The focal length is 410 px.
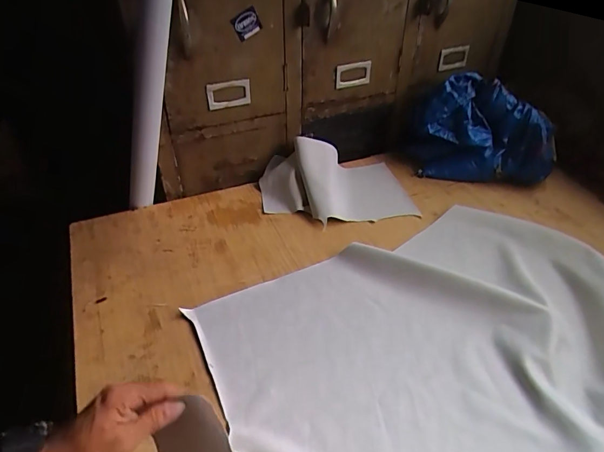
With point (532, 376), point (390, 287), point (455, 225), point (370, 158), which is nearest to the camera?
point (532, 376)

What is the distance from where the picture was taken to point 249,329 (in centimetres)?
66.6

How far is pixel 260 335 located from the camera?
660 millimetres

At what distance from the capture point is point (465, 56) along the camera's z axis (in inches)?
43.13

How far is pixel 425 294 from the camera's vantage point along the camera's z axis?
2.336ft

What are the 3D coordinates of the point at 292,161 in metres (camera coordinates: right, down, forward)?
(-0.023, -0.155, 0.979)

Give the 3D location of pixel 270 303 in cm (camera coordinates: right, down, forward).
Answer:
(-5.4, 13.3, 70.1)

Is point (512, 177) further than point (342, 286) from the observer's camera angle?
Yes

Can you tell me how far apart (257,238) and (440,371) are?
0.425 meters

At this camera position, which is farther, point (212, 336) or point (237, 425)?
point (212, 336)

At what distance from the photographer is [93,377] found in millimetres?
599

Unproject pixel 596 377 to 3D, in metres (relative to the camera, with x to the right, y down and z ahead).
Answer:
(0.435, 0.225, 0.604)

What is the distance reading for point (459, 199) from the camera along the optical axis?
3.142ft

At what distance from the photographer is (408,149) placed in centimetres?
103.1

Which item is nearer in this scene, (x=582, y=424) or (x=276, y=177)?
(x=582, y=424)

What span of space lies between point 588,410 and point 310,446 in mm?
394

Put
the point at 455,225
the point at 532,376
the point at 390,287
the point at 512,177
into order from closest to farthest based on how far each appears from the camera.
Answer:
the point at 532,376 < the point at 390,287 < the point at 455,225 < the point at 512,177

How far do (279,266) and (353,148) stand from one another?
0.442 metres

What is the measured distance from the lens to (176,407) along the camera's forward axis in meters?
0.417

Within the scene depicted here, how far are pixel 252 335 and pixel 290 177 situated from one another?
0.412 m

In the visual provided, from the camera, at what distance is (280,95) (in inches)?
36.40

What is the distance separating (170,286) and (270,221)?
25.9 cm

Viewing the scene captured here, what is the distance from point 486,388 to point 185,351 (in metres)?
0.451
